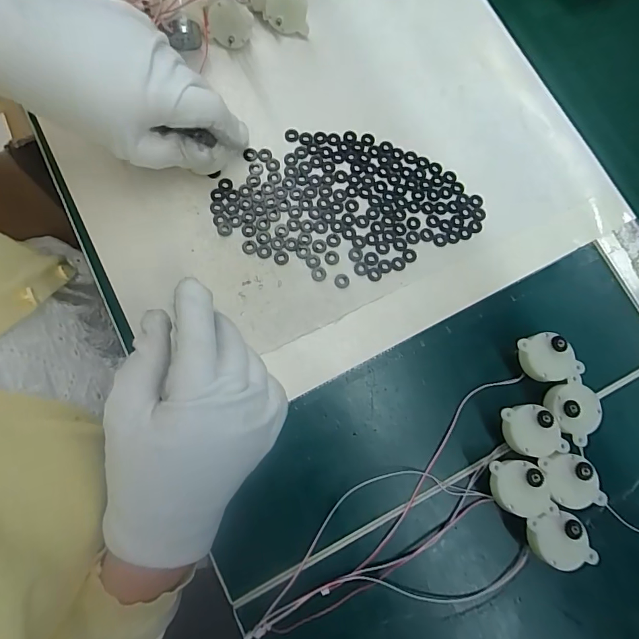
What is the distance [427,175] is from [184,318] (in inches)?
8.44

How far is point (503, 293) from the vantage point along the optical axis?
0.986 ft

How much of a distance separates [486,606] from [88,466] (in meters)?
0.255

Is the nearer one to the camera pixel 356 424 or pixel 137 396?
pixel 137 396

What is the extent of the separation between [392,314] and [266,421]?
118 millimetres

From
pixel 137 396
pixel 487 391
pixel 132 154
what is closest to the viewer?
pixel 137 396

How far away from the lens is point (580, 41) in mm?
602

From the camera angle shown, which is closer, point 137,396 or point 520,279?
point 137,396

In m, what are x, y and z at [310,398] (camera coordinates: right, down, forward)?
(-0.006, 0.054, 0.277)

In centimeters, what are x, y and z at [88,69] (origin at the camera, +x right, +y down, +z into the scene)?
(-12.6, -13.6, 21.4)

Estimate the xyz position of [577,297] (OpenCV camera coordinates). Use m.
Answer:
(0.194, -0.017, 0.305)

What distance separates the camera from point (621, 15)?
56.0 cm

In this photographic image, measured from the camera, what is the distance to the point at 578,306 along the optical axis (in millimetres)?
304

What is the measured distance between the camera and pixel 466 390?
0.932 feet

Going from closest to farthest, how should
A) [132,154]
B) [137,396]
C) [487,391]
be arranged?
[137,396], [132,154], [487,391]

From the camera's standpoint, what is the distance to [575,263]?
1.013 feet

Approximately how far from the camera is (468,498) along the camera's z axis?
27.0 centimetres

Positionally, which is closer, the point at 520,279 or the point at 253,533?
the point at 253,533

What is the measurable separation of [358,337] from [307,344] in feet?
0.121

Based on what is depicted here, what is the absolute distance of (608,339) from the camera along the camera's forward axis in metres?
0.300

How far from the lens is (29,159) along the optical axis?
363 millimetres

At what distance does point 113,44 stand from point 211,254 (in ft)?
0.432

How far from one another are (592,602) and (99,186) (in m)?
0.436
